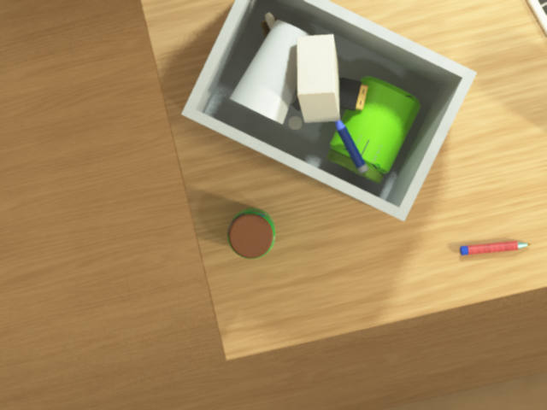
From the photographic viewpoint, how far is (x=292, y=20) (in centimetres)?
147.6

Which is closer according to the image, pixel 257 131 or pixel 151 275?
pixel 257 131

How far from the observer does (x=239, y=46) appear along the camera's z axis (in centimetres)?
147.8

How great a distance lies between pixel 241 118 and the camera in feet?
4.866

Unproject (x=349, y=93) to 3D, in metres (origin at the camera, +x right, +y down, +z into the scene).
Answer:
(0.097, -0.143, 1.397)

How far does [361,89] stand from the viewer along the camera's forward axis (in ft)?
4.584

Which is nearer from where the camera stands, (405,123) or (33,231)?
(405,123)

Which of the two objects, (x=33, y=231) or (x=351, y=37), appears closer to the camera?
(x=351, y=37)

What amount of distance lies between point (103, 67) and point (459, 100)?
4.136 feet

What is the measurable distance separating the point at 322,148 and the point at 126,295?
106.9 centimetres

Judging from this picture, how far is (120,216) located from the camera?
7.964ft

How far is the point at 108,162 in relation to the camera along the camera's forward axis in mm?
2421

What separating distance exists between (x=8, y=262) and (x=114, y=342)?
29.5 cm

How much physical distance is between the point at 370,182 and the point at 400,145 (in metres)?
0.084

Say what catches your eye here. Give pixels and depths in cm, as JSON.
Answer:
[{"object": "marker", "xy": [351, 147], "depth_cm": 138.6}, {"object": "jar", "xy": [251, 233], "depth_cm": 138.3}]

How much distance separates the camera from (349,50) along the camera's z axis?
4.850 feet

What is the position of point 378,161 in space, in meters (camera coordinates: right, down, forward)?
(0.135, -0.056, 1.406)

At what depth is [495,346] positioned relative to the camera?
2.443m
